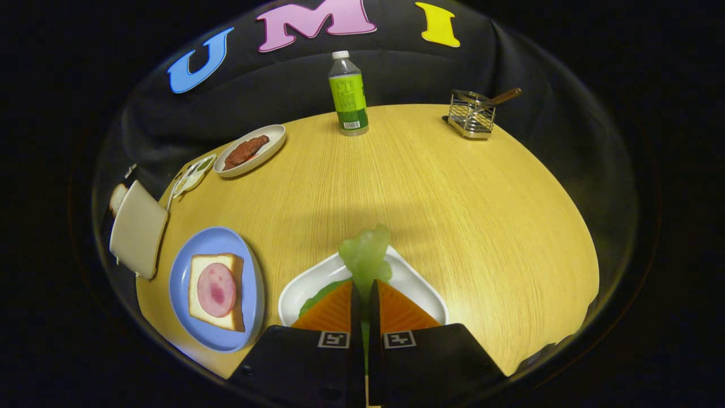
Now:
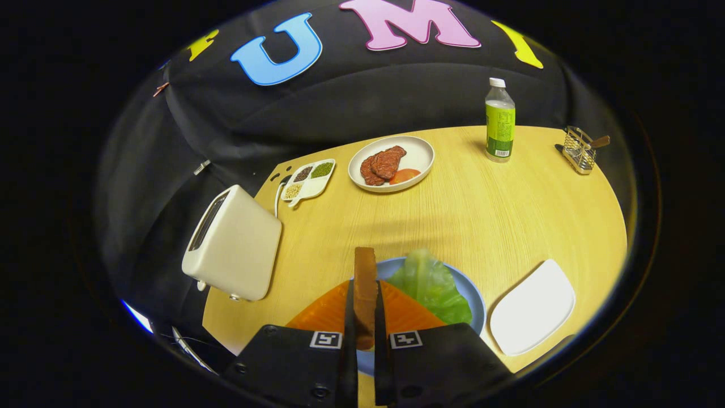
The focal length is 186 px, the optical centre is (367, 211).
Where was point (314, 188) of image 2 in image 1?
[193, 180]
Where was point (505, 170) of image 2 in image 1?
[354, 142]
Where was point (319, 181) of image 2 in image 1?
[198, 174]
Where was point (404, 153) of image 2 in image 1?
[267, 141]
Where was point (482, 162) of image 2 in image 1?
[333, 139]
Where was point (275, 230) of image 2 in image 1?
[161, 219]
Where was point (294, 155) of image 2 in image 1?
[199, 154]
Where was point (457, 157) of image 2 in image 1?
[310, 137]
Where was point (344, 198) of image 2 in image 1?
[209, 186]
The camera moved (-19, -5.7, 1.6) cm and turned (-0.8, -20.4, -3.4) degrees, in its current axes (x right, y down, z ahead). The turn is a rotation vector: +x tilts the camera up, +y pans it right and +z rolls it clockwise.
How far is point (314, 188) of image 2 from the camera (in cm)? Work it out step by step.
In image 1: (193, 180)
Lens distortion: too large to triangulate
Depth by eye ≈ 45.9 cm
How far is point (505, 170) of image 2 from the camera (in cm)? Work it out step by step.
In image 1: (354, 142)
Lens distortion: too large to triangulate
Depth by eye ≈ 30.9 cm
